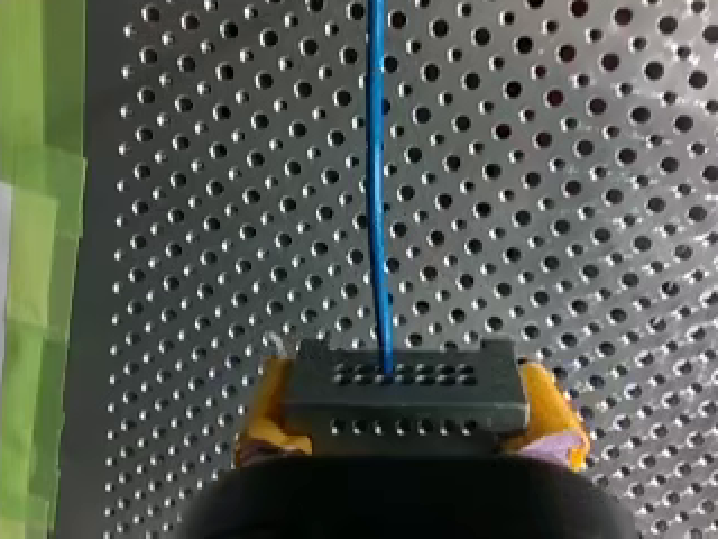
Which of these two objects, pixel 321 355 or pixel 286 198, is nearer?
pixel 321 355

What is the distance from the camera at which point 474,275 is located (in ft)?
1.155

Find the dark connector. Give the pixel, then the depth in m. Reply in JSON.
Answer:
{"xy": [404, 389], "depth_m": 0.115}

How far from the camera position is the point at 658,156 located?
31.6cm

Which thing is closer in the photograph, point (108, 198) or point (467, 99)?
point (467, 99)

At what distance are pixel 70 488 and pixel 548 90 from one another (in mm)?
380

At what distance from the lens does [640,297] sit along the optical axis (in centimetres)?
33.9

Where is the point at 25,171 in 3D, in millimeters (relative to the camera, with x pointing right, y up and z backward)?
(-181, 53, -381)

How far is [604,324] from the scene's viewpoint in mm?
347

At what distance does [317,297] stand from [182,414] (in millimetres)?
118

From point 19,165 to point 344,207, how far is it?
180 millimetres

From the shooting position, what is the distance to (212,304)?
0.386 meters

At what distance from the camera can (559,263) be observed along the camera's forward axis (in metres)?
0.342

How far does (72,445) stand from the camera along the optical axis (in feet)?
1.432

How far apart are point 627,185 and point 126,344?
0.955 feet

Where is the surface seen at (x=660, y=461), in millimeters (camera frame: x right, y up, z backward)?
(167, -106, -365)

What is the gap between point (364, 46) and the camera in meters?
0.327
